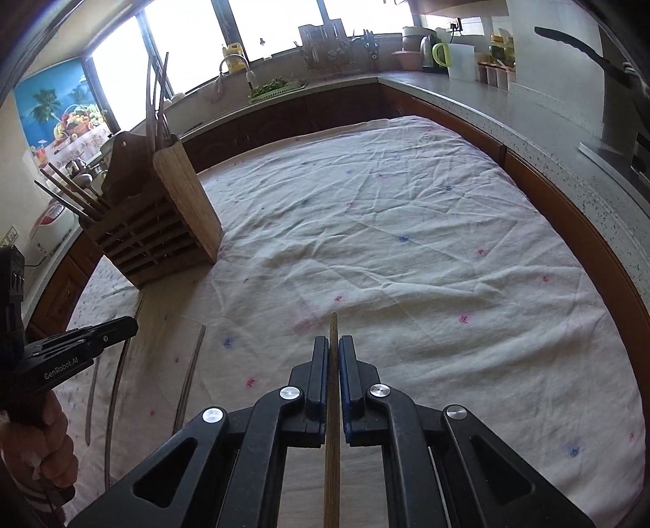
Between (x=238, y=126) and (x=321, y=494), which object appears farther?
(x=238, y=126)

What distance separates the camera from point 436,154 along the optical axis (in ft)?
1.003

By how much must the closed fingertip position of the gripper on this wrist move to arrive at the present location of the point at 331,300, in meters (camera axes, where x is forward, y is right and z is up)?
(0.060, 0.000, 0.020)

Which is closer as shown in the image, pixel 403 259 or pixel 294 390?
pixel 294 390

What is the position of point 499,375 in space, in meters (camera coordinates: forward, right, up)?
(0.120, 0.105, -0.060)

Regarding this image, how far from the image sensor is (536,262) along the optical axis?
0.521 feet

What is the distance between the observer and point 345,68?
1.077 metres

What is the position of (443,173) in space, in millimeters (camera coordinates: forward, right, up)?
(270, 141, 131)

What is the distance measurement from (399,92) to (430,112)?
0.275 metres

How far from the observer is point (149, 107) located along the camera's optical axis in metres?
0.138

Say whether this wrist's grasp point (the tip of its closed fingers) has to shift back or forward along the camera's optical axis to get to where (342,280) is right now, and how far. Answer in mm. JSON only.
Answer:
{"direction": "forward", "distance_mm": 71}

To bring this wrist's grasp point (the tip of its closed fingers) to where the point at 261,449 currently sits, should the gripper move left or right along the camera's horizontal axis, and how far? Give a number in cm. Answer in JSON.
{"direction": "left", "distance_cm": 1.7}

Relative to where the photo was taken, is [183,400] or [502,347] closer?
[502,347]

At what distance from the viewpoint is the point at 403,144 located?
0.348m

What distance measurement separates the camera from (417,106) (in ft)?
1.832

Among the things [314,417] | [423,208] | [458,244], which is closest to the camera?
[314,417]

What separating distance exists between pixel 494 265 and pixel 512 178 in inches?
7.34

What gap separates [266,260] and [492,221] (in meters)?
0.225

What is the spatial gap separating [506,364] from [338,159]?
34.4 centimetres

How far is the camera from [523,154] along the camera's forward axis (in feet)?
0.733

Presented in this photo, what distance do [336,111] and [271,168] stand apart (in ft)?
2.815

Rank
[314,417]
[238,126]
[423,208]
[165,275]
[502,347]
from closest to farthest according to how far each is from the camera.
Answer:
1. [314,417]
2. [502,347]
3. [423,208]
4. [165,275]
5. [238,126]

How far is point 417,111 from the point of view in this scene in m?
0.572

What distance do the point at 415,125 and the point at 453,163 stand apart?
0.165 m

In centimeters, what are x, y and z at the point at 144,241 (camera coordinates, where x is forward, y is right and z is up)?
(22.0, -20.5, 4.1)

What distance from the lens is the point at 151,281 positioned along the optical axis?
270mm

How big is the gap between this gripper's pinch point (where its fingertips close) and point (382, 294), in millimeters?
69
